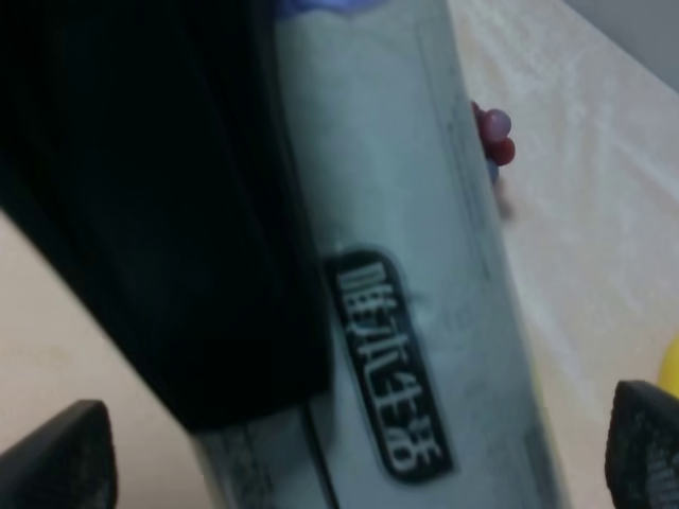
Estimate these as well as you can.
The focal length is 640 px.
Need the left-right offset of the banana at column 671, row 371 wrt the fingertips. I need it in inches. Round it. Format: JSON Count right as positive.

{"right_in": 7}

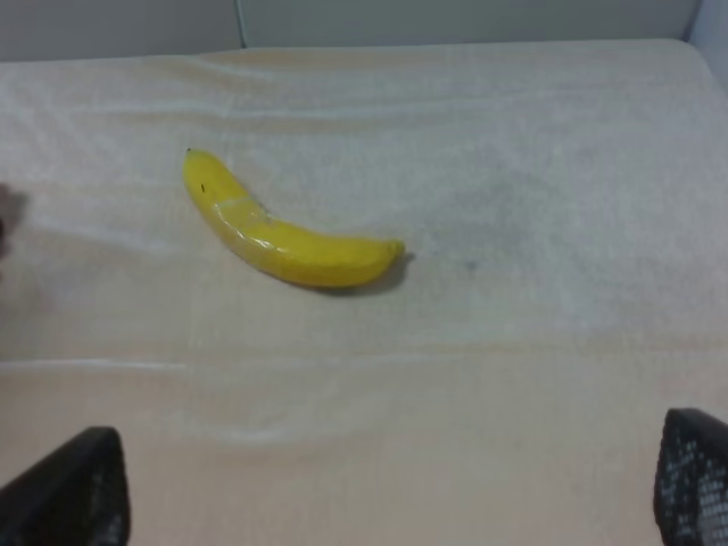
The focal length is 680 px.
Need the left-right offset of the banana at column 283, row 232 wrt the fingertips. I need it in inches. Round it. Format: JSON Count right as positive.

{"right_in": -2}

